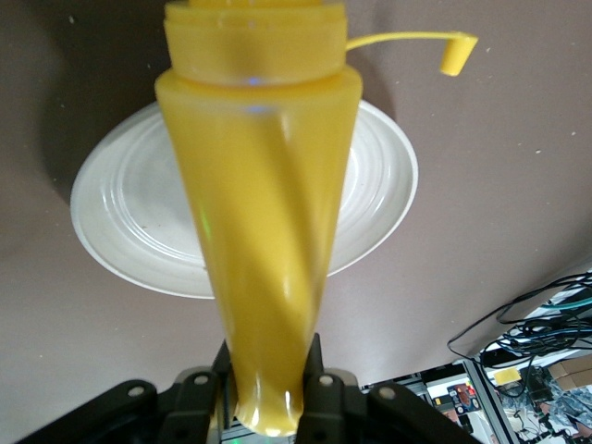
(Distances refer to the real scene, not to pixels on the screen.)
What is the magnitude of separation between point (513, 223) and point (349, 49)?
28.0 cm

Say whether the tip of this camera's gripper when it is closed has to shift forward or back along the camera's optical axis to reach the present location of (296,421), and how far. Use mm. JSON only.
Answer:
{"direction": "back", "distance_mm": 29}

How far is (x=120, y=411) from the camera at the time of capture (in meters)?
0.100

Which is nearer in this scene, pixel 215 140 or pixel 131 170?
pixel 215 140

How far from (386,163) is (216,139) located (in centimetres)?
13.4

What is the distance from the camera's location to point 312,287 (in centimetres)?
12.9

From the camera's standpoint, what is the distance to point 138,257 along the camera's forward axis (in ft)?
0.793

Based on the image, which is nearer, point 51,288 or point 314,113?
point 314,113

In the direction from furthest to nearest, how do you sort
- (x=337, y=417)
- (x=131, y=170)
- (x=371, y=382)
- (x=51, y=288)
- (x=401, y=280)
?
(x=371, y=382)
(x=401, y=280)
(x=51, y=288)
(x=131, y=170)
(x=337, y=417)

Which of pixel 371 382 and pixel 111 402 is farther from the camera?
pixel 371 382

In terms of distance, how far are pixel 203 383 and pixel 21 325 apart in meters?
0.298

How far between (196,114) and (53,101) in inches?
3.74

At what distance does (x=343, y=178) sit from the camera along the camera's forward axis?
0.188 metres

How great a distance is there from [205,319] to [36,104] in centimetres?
28.2

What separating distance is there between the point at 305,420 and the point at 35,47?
166 millimetres

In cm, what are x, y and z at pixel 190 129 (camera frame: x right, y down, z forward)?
(-3.3, -2.9, 11.0)

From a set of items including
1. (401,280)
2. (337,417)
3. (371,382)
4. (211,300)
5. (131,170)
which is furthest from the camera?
(371,382)

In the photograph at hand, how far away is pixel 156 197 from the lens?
0.692 ft

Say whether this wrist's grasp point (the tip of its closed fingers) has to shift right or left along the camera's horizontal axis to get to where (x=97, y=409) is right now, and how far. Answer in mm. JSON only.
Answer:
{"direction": "left", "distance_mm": 47}

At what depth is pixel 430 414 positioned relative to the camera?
9.9 centimetres

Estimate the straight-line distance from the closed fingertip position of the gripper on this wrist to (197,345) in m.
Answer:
0.325

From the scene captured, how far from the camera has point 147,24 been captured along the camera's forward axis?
13.9 centimetres

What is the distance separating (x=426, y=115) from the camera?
21.3 cm

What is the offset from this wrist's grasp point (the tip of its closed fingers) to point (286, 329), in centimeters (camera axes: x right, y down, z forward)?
(0.7, -2.4, -4.4)

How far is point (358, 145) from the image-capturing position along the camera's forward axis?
20.4 centimetres

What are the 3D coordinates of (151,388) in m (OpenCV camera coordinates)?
(-0.046, 0.052, 0.112)

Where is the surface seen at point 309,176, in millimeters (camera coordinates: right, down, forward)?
(4, -16, 124)
